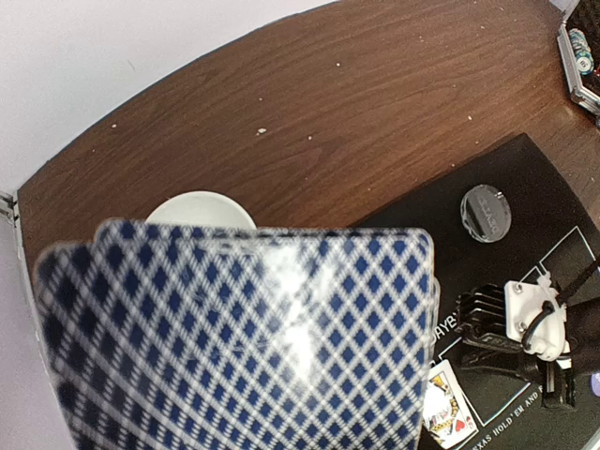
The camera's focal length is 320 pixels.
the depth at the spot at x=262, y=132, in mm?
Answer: 336 mm
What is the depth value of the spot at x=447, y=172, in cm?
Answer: 31.5 cm
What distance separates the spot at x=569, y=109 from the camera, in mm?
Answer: 342 mm
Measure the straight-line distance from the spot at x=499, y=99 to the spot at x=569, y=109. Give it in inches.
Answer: 5.7 in
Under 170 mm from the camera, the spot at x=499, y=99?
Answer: no
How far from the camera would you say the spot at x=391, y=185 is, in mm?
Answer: 312 mm
